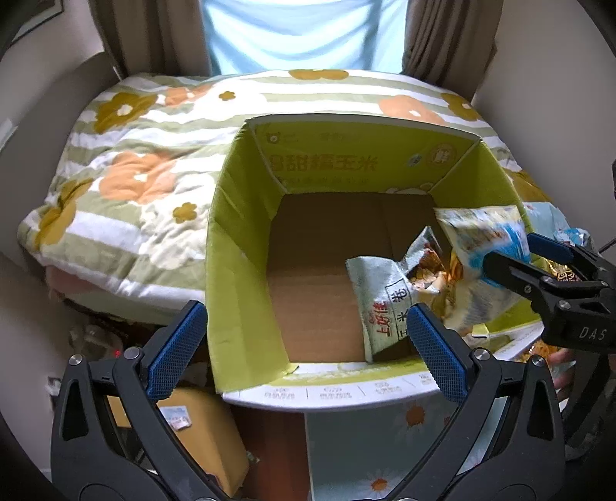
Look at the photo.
the depth at pixel (353, 52)? Reply in plain English.
Answer: About 103.5 centimetres.
Estimate the real-world distance between pixel (341, 407) and the flowered quilt at (134, 173). Reply in plain English.
Answer: Roughly 73.3 centimetres in a straight line.
Which is closest to the camera between pixel (372, 159) and pixel (174, 93)? Reply in plain English.
Answer: It looks like pixel (372, 159) is nearer.
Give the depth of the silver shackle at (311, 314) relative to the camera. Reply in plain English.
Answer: I don't see a silver shackle.
How far away from the viewer does the green-lined cardboard box at (239, 238) sit? Reply in plain English.
Answer: The camera is 21.0 centimetres from the green-lined cardboard box at (239, 238).
